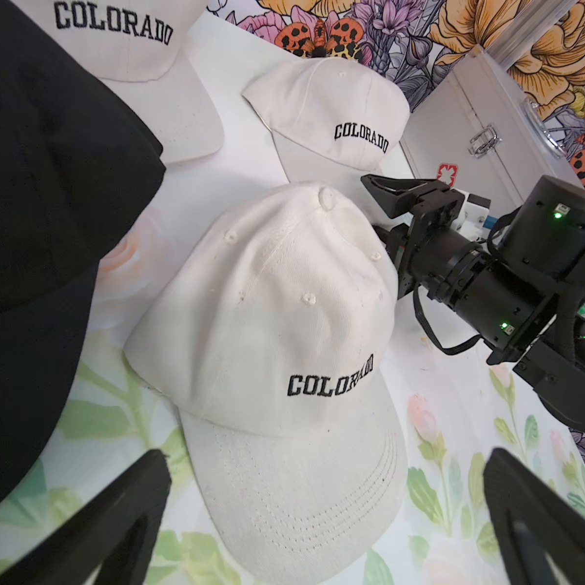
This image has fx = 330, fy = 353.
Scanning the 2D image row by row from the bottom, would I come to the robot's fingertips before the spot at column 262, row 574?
No
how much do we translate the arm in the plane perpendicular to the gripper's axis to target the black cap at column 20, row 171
0.115 m left and 0.067 m up
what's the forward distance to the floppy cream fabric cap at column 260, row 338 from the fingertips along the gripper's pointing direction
0.099 m
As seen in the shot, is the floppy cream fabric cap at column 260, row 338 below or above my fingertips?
Above
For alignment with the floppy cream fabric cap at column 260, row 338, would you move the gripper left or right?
Left
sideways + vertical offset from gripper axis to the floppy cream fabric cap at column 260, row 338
0.042 m left and 0.028 m down
